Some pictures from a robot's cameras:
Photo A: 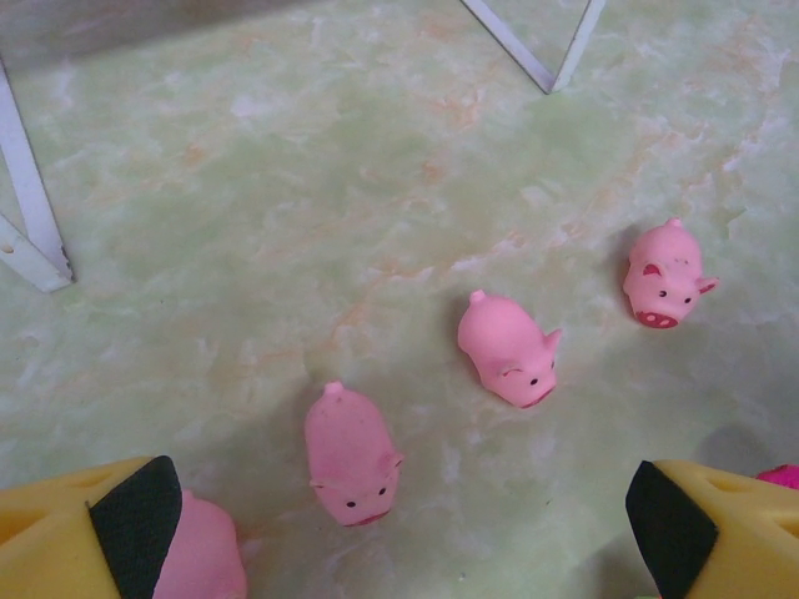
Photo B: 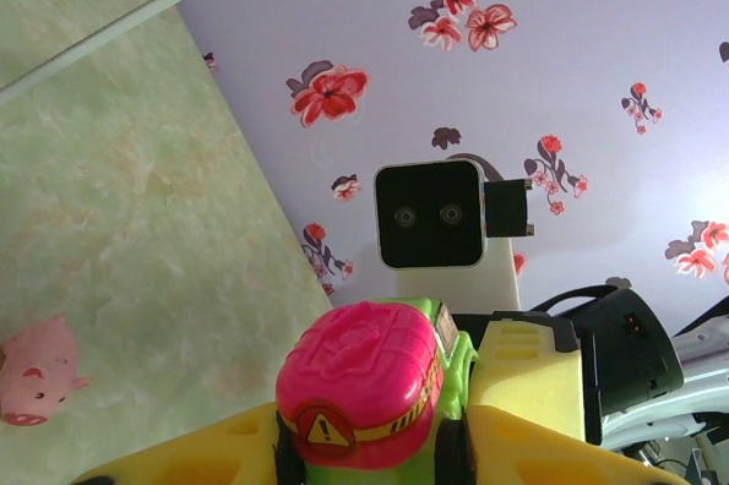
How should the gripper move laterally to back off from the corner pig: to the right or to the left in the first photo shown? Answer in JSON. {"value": "left"}
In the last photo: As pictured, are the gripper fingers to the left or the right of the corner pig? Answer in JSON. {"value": "right"}
